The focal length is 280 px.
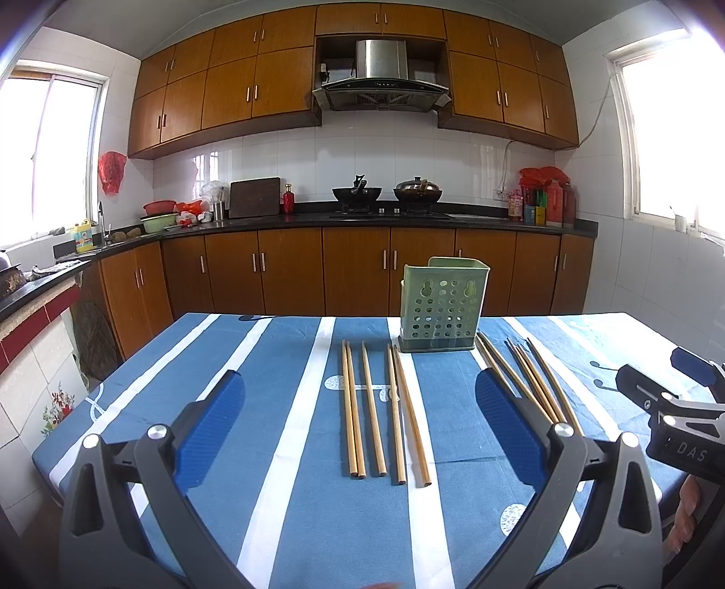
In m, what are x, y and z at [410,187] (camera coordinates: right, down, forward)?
(0.300, -0.672, 1.625)

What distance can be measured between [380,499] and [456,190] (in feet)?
7.013

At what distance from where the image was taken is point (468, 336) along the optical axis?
436 mm

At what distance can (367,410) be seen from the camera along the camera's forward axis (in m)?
0.313

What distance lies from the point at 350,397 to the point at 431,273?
0.205 m

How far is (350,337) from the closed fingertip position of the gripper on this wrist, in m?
0.361

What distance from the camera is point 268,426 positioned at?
0.278 meters

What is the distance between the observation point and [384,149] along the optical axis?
186.7 cm

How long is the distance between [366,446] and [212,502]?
0.546 feet

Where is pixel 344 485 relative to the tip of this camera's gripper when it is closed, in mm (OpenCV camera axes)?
(-16, 137, 79)

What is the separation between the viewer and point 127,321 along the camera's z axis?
119.5 cm

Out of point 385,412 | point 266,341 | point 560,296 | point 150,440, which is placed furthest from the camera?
point 560,296

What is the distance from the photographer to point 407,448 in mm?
253

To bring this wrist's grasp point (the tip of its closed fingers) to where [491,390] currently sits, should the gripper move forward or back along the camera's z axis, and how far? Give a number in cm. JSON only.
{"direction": "back", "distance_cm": 2.8}

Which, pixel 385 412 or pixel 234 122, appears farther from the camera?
pixel 234 122

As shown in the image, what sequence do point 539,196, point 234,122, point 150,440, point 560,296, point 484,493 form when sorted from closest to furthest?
point 150,440, point 484,493, point 234,122, point 560,296, point 539,196

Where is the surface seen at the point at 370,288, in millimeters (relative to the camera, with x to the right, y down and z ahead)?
(51, -41, 1615)

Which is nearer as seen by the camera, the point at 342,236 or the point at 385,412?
the point at 385,412

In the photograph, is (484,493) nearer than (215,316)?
Yes

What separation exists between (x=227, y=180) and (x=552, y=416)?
7.834 ft

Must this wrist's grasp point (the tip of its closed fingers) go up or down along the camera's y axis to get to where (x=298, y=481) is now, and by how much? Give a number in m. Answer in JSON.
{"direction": "down", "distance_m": 0.136}

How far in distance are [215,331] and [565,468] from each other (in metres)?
0.562

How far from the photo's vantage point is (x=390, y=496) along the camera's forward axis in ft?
0.647

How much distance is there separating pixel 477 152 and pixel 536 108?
0.632 meters

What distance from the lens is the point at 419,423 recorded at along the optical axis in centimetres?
28.9

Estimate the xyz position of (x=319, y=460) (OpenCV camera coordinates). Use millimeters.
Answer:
(-42, 162, 237)

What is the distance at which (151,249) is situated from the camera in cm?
141.3
